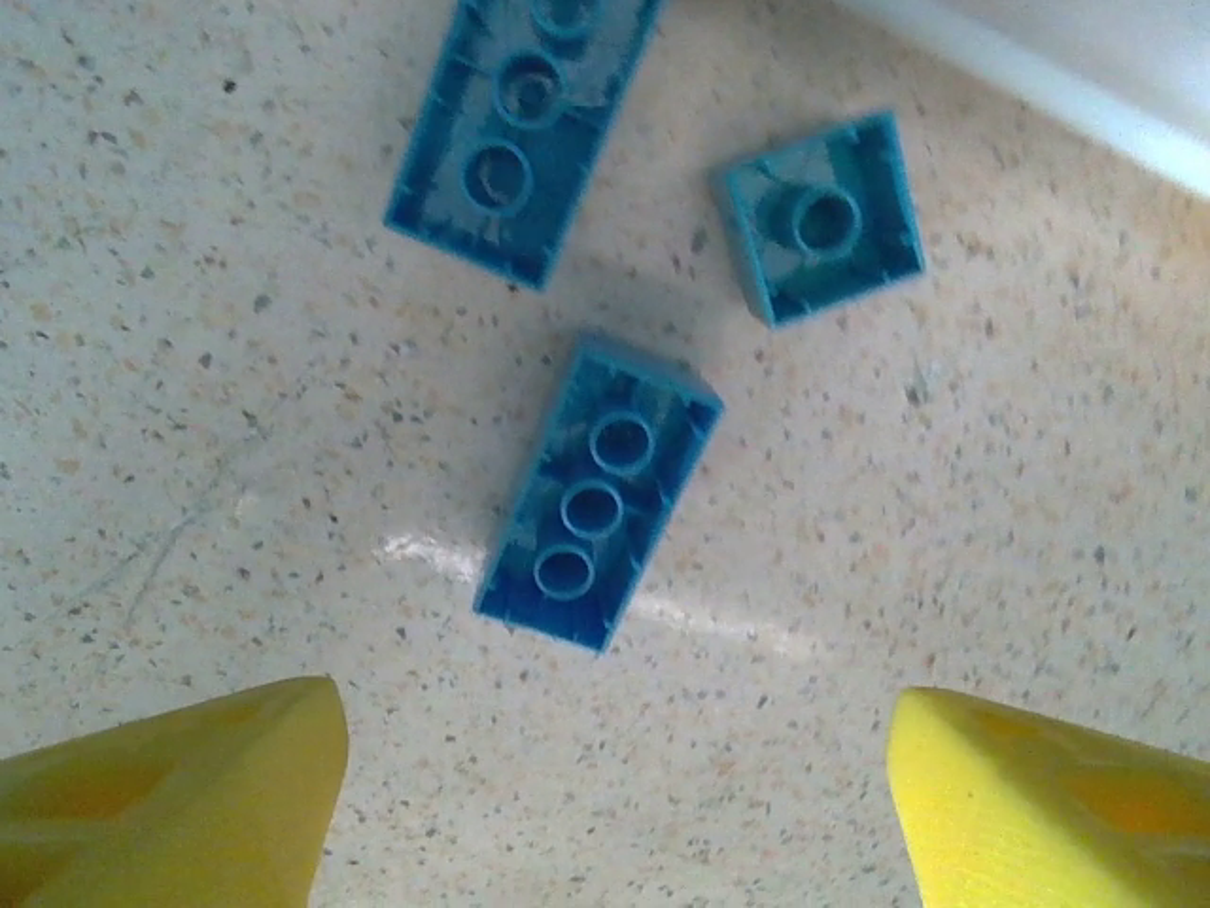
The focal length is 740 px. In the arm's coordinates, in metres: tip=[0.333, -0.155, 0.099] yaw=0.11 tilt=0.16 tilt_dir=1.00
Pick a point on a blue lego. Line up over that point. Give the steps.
Blue lego: at (532, 76)
Spot straight below the gripper: (584, 508)
Gap right in the picture ~ -0.008 m
Gap up in the picture ~ 0.083 m
Picture right, in the arm's axes = (cos(yaw), sin(yaw)) = (cos(0.11), sin(0.11)) = (0.994, 0.110)
Picture up, in the arm's axes = (-sin(yaw), cos(yaw)) = (-0.110, 0.994)
Move = gap right * picture right + gap up * picture up = -0.008 * (0.994, 0.110) + 0.083 * (-0.110, 0.994) = (-0.017, 0.082) m
New position = tip + move = (0.333, -0.155) + (-0.017, 0.082) = (0.316, -0.073) m
Distance to move = sqrt((-0.017)**2 + 0.082**2) = 0.084 m
Already lined up (within 0.02 m)? 0.084 >= 0.02, so no
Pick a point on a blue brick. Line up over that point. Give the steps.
Blue brick: at (817, 209)
Spot straight below the gripper: (584, 508)
Gap right in the picture ~ 0.047 m
Gap up in the picture ~ 0.060 m
Picture right, in the arm's axes = (cos(yaw), sin(yaw)) = (cos(0.11), sin(0.11)) = (0.994, 0.110)
Picture up, in the arm's axes = (-sin(yaw), cos(yaw)) = (-0.110, 0.994)
Move = gap right * picture right + gap up * picture up = 0.047 * (0.994, 0.110) + 0.060 * (-0.110, 0.994) = (0.040, 0.065) m
New position = tip + move = (0.333, -0.155) + (0.040, 0.065) = (0.373, -0.090) m
Distance to move = sqrt(0.040**2 + 0.065**2) = 0.076 m
Already lined up (within 0.02 m)? 0.076 >= 0.02, so no
